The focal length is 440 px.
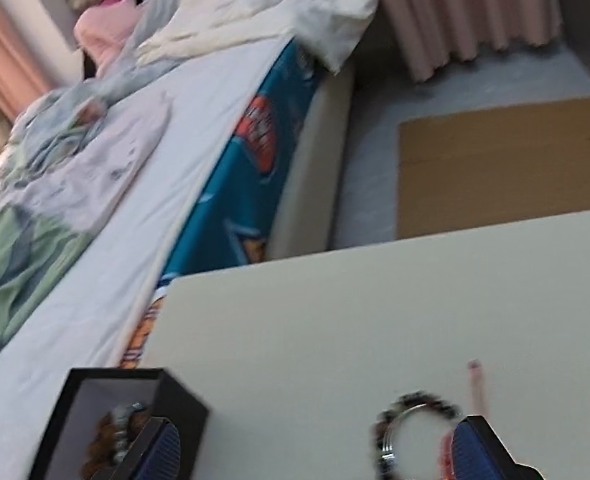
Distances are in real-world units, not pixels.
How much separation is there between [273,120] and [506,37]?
1129mm

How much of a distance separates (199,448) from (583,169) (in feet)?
3.446

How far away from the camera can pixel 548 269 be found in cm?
27.0

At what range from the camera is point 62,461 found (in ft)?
0.879

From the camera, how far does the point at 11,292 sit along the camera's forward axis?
0.550 meters

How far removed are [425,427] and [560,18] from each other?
1.691m

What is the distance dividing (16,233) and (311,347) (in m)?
0.570

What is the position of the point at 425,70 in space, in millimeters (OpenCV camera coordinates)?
(427, -580, 1369)

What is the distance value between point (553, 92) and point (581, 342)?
50.90 inches

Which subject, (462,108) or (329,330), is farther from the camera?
(462,108)

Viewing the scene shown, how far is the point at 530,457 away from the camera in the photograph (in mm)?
191

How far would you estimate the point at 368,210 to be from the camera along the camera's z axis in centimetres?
111.4

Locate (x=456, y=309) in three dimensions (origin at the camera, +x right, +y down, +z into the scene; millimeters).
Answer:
(108, 45, 281)

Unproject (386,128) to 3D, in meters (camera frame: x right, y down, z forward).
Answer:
(0.287, -0.361, 1.371)

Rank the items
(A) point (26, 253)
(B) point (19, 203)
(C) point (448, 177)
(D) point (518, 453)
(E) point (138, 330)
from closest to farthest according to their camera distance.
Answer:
(D) point (518, 453)
(E) point (138, 330)
(A) point (26, 253)
(B) point (19, 203)
(C) point (448, 177)

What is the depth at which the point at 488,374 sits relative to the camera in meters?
0.237

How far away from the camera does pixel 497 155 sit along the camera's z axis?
1072 millimetres

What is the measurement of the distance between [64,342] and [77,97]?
35.24 inches

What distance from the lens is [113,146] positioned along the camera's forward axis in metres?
0.847

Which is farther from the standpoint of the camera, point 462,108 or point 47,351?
point 462,108

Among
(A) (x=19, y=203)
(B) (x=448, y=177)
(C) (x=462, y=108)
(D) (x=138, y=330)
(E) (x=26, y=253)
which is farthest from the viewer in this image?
(C) (x=462, y=108)

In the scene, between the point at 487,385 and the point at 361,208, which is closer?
the point at 487,385

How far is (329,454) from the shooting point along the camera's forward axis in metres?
0.242
